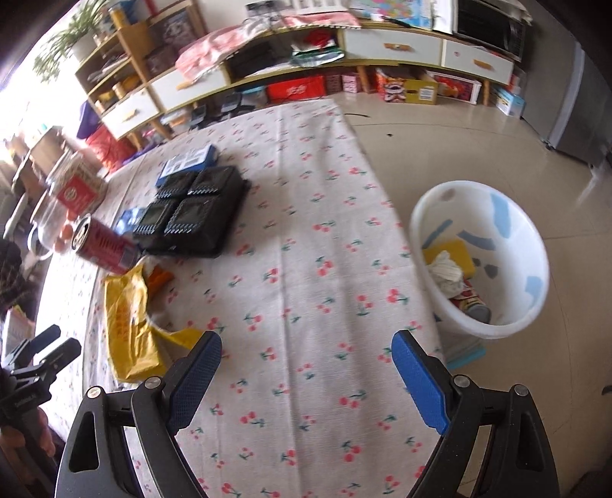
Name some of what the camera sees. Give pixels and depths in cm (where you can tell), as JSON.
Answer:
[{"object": "can", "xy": [105, 247], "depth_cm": 19.8}, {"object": "white bin", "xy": [509, 318]}]

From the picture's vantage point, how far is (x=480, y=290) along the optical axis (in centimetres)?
32.4

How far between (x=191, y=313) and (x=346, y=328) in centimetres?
14.3

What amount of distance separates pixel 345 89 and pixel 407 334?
1.275 meters

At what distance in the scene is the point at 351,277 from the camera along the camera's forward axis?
195mm

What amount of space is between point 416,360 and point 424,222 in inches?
7.93

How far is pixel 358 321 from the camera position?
0.179 m

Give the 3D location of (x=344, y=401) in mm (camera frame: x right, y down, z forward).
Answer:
(27, 95, 150)

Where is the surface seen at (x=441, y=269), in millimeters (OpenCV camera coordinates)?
(149, 0, 233)

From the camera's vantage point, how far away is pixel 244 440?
0.145m

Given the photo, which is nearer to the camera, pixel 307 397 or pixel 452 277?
pixel 307 397

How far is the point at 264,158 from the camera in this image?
0.276m

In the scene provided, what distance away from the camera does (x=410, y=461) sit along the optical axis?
4.77 inches

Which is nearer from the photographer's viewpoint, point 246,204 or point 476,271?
point 246,204

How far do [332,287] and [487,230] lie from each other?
260 mm

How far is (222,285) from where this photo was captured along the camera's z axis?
0.209 m

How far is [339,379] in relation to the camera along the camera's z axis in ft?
0.519

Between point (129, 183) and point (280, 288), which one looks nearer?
point (280, 288)
